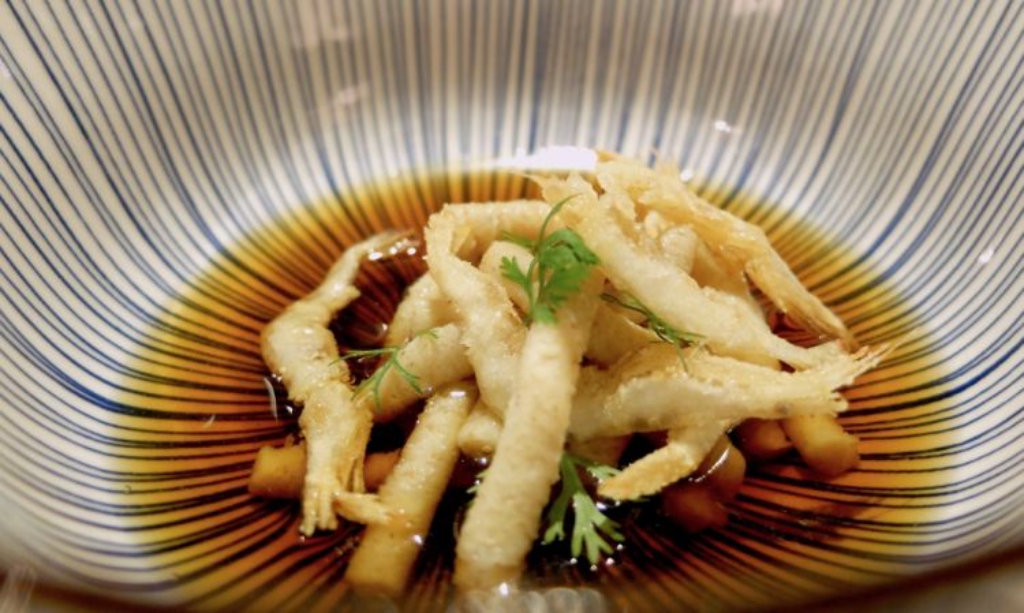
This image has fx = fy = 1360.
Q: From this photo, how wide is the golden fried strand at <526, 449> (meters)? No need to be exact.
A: 0.01 metres
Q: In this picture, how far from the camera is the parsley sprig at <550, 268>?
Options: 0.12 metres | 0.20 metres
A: 0.20 metres
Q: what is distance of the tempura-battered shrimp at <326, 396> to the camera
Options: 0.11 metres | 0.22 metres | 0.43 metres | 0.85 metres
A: 0.22 metres
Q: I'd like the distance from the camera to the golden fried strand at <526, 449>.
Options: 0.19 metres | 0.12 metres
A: 0.19 metres
